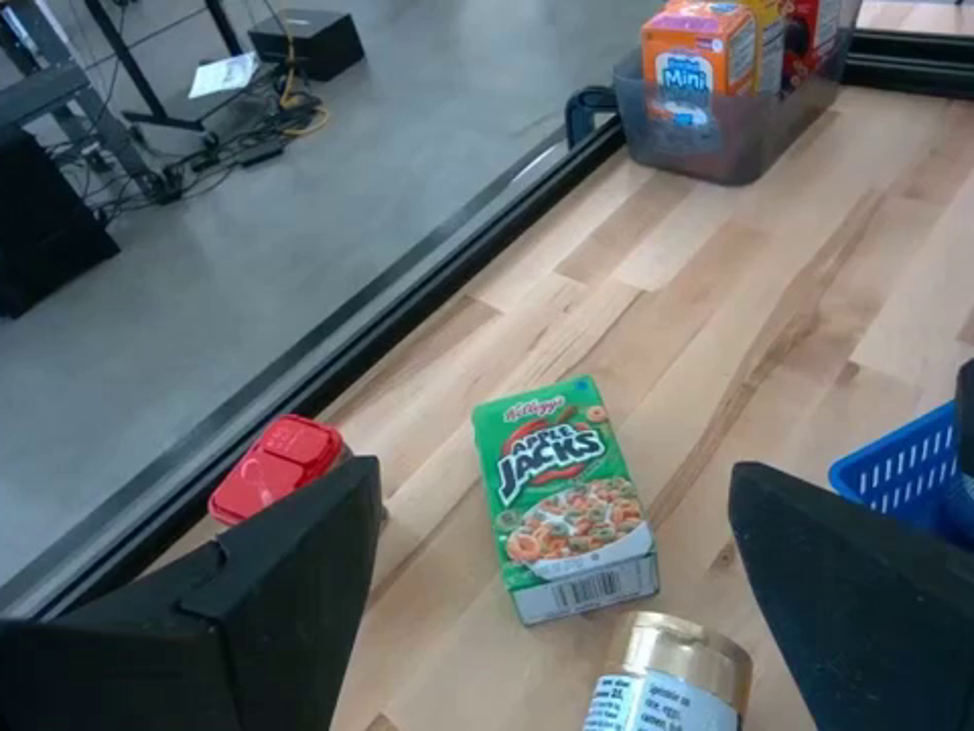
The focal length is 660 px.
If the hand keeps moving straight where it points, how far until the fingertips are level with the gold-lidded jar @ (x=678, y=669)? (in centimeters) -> 10.4 cm
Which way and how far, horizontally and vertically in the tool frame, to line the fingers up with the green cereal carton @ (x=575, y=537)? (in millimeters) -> 28 mm right, 131 mm down
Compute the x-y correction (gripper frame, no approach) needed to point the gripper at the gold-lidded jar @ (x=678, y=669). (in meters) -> 0.061 m right, 0.142 m down
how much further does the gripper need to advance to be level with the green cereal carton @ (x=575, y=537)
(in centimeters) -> 17.7 cm
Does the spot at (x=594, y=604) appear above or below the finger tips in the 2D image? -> below
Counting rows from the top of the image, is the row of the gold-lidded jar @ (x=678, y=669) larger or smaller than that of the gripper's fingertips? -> larger
